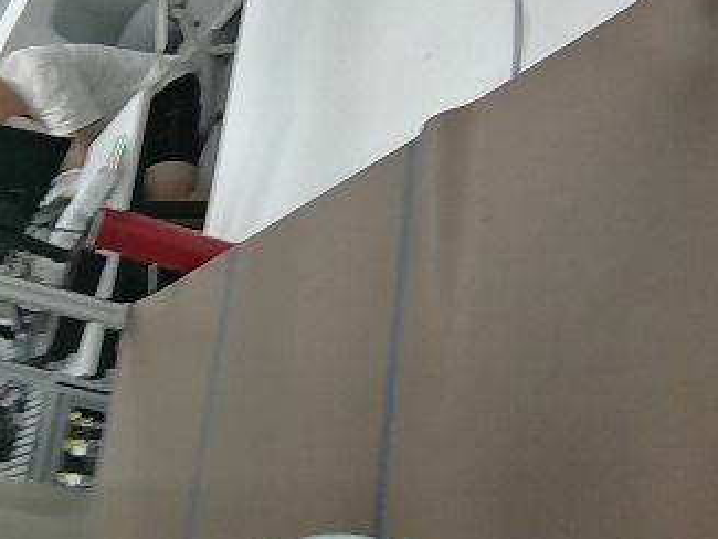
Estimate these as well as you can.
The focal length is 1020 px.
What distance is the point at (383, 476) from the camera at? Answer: 86.0 centimeters
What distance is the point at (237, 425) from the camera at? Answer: 114.3 centimeters
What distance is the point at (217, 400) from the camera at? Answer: 120.4 centimeters
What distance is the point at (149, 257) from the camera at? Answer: 147.1 centimeters
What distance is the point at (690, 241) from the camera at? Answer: 63.3 centimeters
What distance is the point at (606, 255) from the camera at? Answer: 69.3 centimeters
